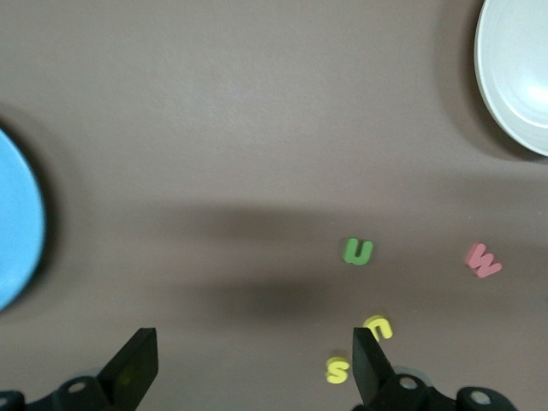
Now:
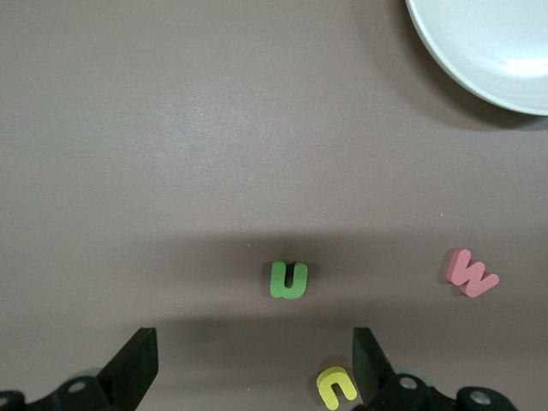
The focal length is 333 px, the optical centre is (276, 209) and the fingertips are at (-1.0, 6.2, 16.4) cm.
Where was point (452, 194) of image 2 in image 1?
[479, 204]
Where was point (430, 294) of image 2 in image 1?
[451, 273]
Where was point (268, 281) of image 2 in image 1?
[343, 250]
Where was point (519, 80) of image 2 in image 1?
[541, 127]
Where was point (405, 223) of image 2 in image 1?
[442, 220]
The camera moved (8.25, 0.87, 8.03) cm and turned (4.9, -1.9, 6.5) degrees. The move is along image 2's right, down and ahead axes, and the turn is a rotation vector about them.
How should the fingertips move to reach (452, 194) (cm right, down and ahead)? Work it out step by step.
Match in image 1: (479, 204)
Lens distortion: small
Without the rotation = (479, 204) rotated by (-4.9, 1.9, -6.5) degrees = (494, 209)
Disparity in x = 494 - 452 = 42 px
Pixels from centre = 494 - 276 = 218 px
Depth = (focal length × move right - pixels from centre × move ahead) / disparity = (333 × 8.25 - 218 × 8.03) / 42 = (2747.25 - 1750.54) / 42 = 996.71 / 42 = 23.7 cm
Right of the camera = (x - centre x) × depth / focal length = (452 - 276) × 23.7 / 333 = 12.5 cm
Down from the camera = (y - centre y) × depth / focal length = (194 - 209) × 23.7 / 333 = -1.1 cm
Offset = (right, down, depth) - fingertips = (12.5, -1.1, 23.7) - (-1.0, 6.2, 16.4) = (13.5, -7.3, 7.3) cm
Between the fingers? no
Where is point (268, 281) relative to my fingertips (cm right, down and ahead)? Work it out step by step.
Match in image 1: (343, 250)
Lens distortion: small
Without the rotation = (343, 250) rotated by (-4.9, 1.9, -6.5) degrees = (361, 271)
Disparity in x = 361 - 268 = 93 px
Pixels from centre = 361 - 276 = 85 px
Depth = (focal length × move right - pixels from centre × move ahead) / disparity = (333 × 8.25 - 85 × 8.03) / 93 = (2747.25 - 682.55) / 93 = 2064.7 / 93 = 22.2 cm
Right of the camera = (x - centre x) × depth / focal length = (268 - 276) × 22.2 / 333 = -0.5 cm
Down from the camera = (y - centre y) × depth / focal length = (281 - 209) × 22.2 / 333 = 4.8 cm
Offset = (right, down, depth) - fingertips = (-0.5, 4.8, 22.2) - (-1.0, 6.2, 16.4) = (0.5, -1.4, 5.8) cm
Between the fingers? no
